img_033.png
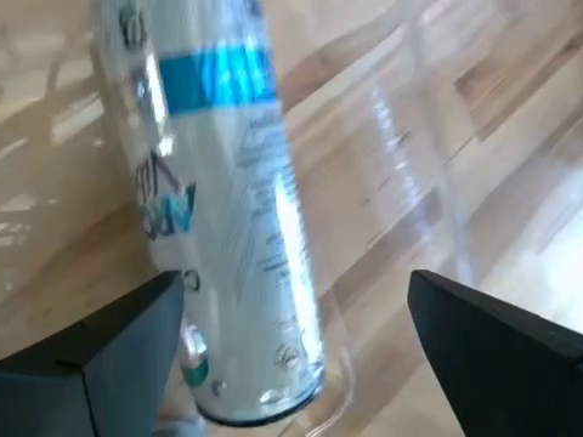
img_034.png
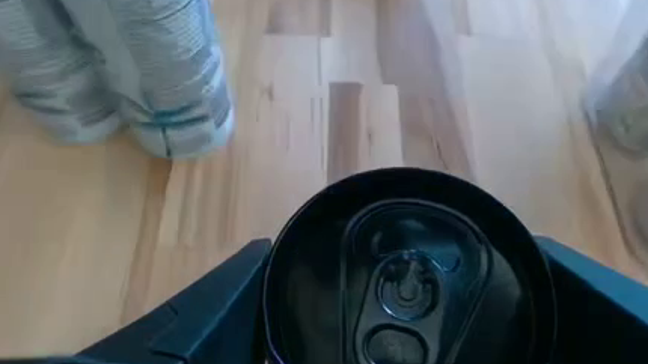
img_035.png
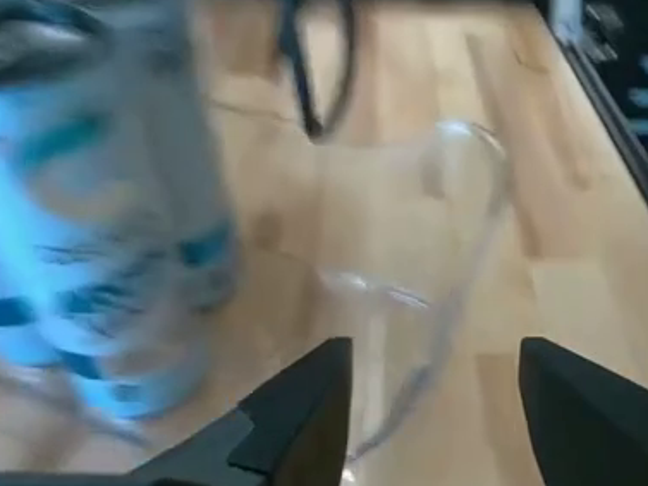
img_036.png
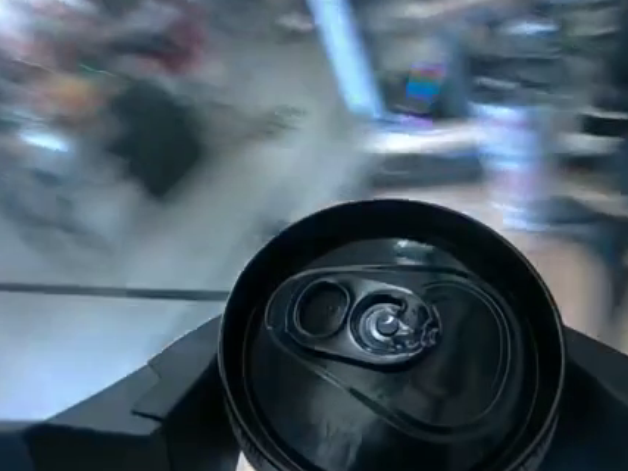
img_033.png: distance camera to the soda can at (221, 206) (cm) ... 11
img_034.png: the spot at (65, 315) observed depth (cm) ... 24
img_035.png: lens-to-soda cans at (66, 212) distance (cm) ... 18
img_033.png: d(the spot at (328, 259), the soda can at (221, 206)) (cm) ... 11
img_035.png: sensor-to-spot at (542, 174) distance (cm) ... 39
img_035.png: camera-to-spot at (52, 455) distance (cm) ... 25
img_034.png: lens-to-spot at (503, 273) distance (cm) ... 9
